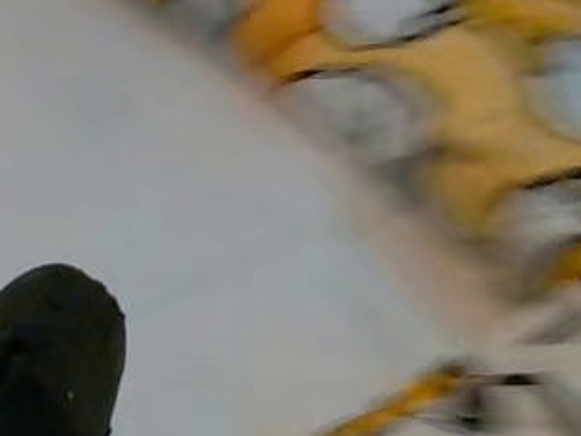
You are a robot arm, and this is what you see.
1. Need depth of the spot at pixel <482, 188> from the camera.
Approximately 31.4 cm.
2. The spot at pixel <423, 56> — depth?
Approximately 36.0 cm.
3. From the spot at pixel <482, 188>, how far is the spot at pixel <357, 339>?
Approximately 8.3 cm.
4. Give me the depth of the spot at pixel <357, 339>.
Approximately 29.6 cm.
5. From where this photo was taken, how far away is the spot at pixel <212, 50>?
Approximately 46.4 cm.
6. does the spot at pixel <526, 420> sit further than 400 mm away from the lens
No.
